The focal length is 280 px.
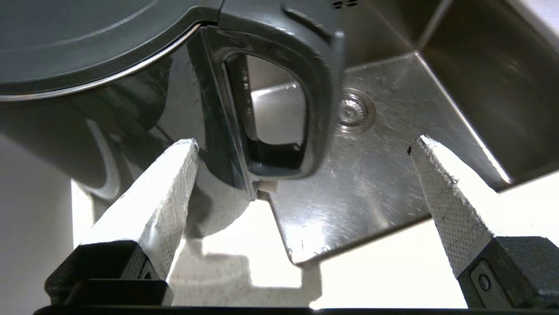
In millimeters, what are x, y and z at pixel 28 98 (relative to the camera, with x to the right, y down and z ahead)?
(-70, -17, 79)

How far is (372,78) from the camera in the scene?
2.154ft

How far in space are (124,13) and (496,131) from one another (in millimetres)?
671

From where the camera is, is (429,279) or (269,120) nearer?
(429,279)

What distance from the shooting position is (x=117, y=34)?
8.2cm

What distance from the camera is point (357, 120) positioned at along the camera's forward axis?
0.610 meters

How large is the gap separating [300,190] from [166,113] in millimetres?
438

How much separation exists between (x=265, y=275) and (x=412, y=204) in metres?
0.386

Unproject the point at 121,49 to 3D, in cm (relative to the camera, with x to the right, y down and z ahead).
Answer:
(-4.5, -3.1, 8.1)

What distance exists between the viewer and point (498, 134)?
1.819ft

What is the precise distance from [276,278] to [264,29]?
0.238 meters

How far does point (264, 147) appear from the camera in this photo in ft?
0.737

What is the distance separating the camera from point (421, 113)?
0.625m

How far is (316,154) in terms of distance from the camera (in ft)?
0.563

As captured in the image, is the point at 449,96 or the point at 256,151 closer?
the point at 256,151

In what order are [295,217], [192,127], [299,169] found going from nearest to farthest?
[192,127], [299,169], [295,217]

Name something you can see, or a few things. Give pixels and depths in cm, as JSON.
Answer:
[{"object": "counter", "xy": [371, 280], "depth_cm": 27.1}, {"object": "kettle", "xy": [131, 65], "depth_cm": 8.4}]

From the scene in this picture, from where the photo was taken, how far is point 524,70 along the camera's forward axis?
48.2 cm
